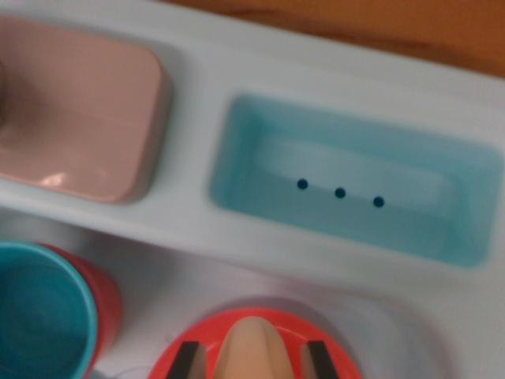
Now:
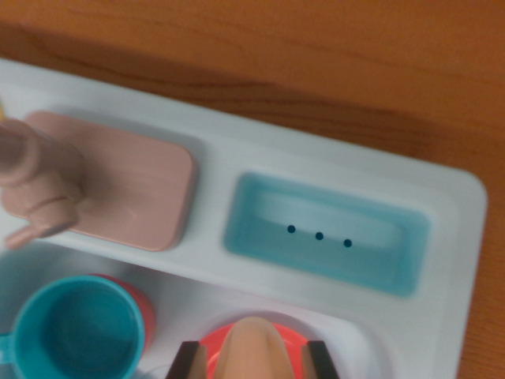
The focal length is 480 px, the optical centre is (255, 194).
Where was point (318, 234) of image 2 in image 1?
[338, 191]
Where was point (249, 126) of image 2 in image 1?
[245, 31]
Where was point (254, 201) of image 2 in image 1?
[253, 147]
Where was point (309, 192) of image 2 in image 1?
[329, 127]
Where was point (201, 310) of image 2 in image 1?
[185, 295]
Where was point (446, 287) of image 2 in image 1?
out of view
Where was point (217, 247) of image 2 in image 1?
[199, 199]
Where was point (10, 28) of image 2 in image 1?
out of view
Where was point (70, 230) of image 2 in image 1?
out of view
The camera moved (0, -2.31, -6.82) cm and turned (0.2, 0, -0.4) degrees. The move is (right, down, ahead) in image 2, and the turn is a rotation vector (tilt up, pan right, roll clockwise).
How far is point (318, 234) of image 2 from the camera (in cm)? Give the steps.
Same point in image 1: (338, 191)
Lens distortion: small
With the camera's turn undone = (338, 191) rotated by (-0.2, 0, 0.4) degrees = (338, 193)
Disparity in y = 193 - 234 = -41 px
Pixels from centre = 193 - 194 = -1 px
Depth = (focal length × move down - pixels from centre × move ahead) / disparity = (480 × (-2.31) - (-1) × (-6.82)) / (-41) = (-1108.8 - 6.82) / (-41) = -1115.62 / (-41) = 27.2 cm
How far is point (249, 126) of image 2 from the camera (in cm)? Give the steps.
Same point in image 1: (245, 31)
Lens distortion: small
With the camera's turn undone = (245, 31) rotated by (-0.2, 0, 0.4) degrees = (246, 33)
Disparity in y = 33 - 126 = -93 px
Pixels from centre = 33 - 194 = -161 px
Depth = (focal length × move down - pixels from centre × move ahead) / disparity = (480 × (-2.31) - (-161) × (-6.82)) / (-93) = (-1108.8 - 1098.02) / (-93) = -2206.82 / (-93) = 23.7 cm
